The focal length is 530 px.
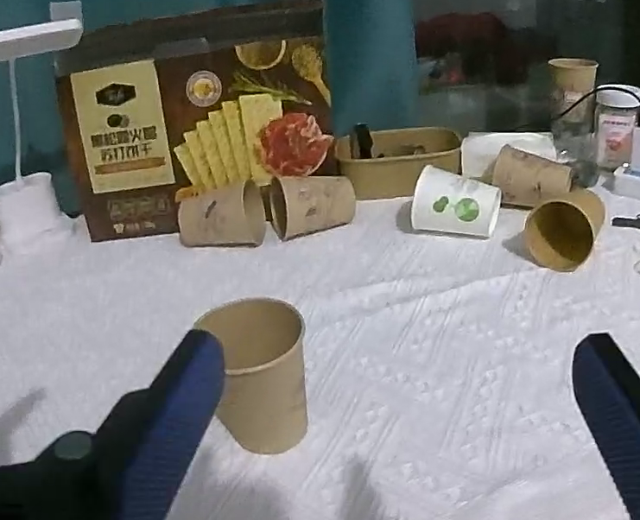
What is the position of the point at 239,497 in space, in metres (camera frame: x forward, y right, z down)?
(0.310, -0.054, 0.150)

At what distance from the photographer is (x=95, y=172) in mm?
612

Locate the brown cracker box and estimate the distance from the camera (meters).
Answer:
[200,129], 0.598 meters

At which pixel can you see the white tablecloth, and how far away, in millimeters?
[431,347], 415 millimeters

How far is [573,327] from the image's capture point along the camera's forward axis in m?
0.401

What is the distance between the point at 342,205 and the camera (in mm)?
600

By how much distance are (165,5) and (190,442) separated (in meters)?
0.671

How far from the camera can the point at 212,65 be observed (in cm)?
56.3

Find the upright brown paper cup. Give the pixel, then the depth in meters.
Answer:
(258, 375), 0.297 meters

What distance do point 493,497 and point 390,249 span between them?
322mm

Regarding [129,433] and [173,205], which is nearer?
[129,433]

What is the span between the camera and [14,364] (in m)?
0.437

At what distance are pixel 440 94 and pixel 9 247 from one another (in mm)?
887

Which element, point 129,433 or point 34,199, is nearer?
point 129,433

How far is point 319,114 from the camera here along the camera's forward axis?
605mm

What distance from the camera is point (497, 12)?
113.4 centimetres

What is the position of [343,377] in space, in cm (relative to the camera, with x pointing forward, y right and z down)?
(39.9, 1.6, 8.9)

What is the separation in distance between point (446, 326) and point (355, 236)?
19.3 cm

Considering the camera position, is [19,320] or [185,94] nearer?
[19,320]

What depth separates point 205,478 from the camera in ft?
1.067
